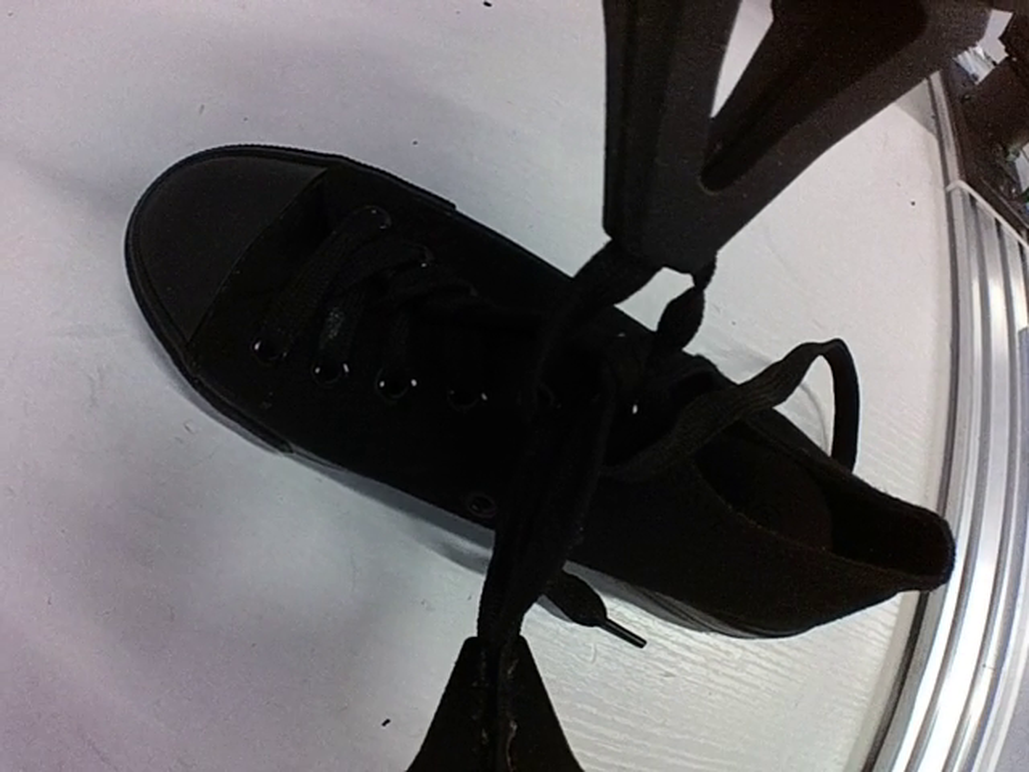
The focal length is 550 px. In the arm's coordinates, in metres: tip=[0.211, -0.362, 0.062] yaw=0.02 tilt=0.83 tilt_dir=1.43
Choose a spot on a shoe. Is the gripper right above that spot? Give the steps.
Shoe: at (402, 354)
Spot straight below the gripper: (466, 626)
Error right in the image ~ -0.022 m
Error up in the image ~ 0.063 m
Image right, in the arm's axes = (cos(yaw), sin(yaw)) = (cos(0.02), sin(0.02)) = (1.000, 0.020)
Image up, in the arm's axes = (-sin(yaw), cos(yaw)) = (-0.020, 1.000)
Move = error right * image right + error up * image up = -0.022 * (1.000, 0.020) + 0.063 * (-0.020, 1.000) = (-0.023, 0.063) m
Goal = tip + move = (0.211, -0.362) + (-0.023, 0.063) = (0.188, -0.299) m
Distance to move = sqrt((-0.023)**2 + 0.063**2) = 0.067 m
Lined up (within 0.02 m)? 0.067 >= 0.02, so no
